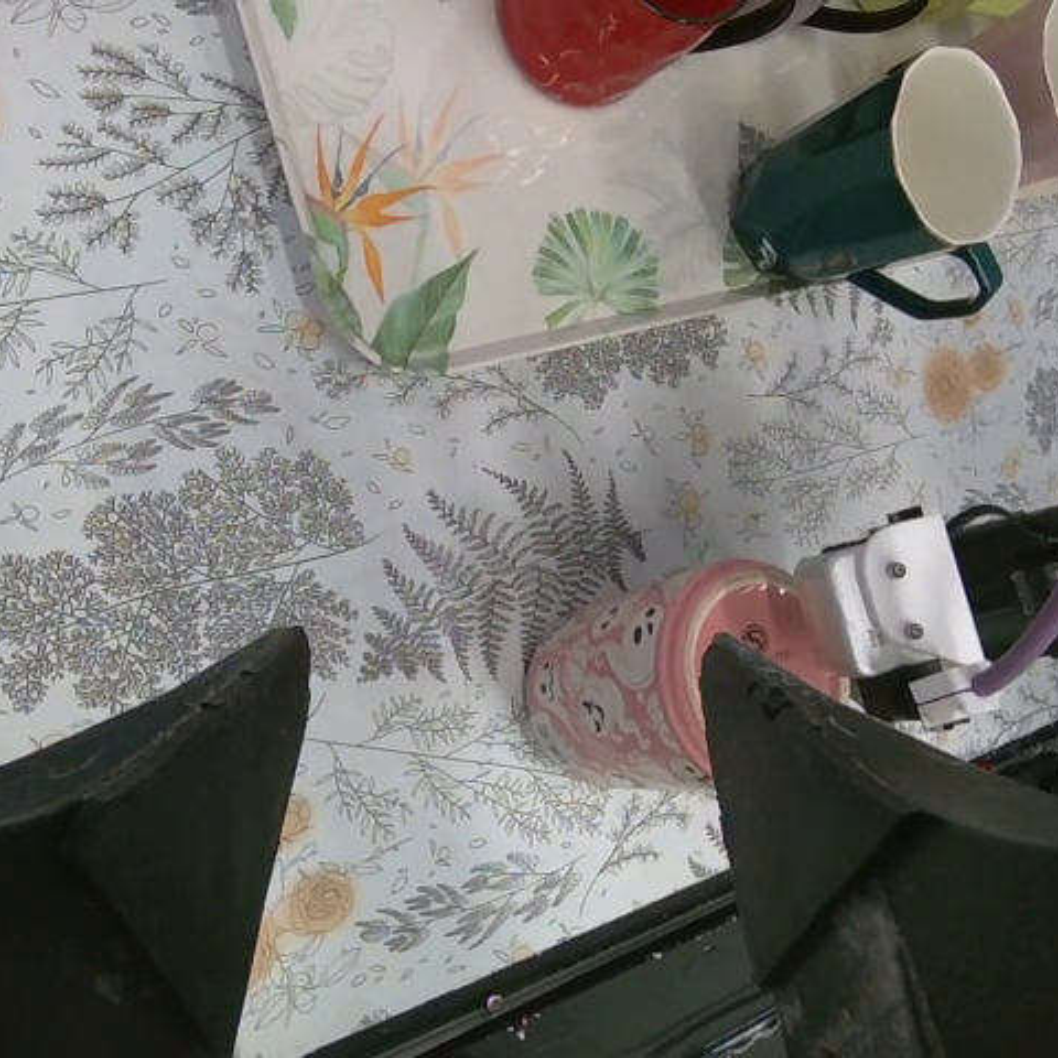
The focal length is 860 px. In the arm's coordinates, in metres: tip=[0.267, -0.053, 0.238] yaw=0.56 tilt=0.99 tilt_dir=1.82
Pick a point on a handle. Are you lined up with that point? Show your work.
Handle: at (979, 258)
Where the gripper would land, going straight down: (267, 609)
Offset right in the image: about 0.297 m
Offset up in the image: about 0.165 m
Image right, in the arm's axes = (cos(yaw), sin(yaw)) = (cos(0.56), sin(0.56)) = (0.847, 0.531)
Image up, in the arm's axes = (-sin(yaw), cos(yaw)) = (-0.531, 0.847)
Move = offset right * image right + offset up * image up = 0.297 * (0.847, 0.531) + 0.165 * (-0.531, 0.847) = (0.164, 0.297) m
Goal = tip + move = (0.267, -0.053) + (0.164, 0.297) = (0.431, 0.244) m
Distance to move = sqrt(0.164^2 + 0.297^2) = 0.339 m
Lined up (within 0.02 m)? 0.339 >= 0.02, so no
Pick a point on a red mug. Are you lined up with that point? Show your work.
Red mug: at (587, 54)
Where the gripper would land, going straight down: (267, 609)
Offset right in the image: about 0.116 m
Offset up in the image: about 0.240 m
Image right, in the arm's axes = (cos(yaw), sin(yaw)) = (cos(0.56), sin(0.56)) = (0.847, 0.531)
Image up, in the arm's axes = (-sin(yaw), cos(yaw)) = (-0.531, 0.847)
Move = offset right * image right + offset up * image up = 0.116 * (0.847, 0.531) + 0.240 * (-0.531, 0.847) = (-0.029, 0.265) m
Goal = tip + move = (0.267, -0.053) + (-0.029, 0.265) = (0.238, 0.212) m
Distance to move = sqrt((-0.029)^2 + 0.265^2) = 0.267 m
Lined up (within 0.02 m)? 0.267 >= 0.02, so no
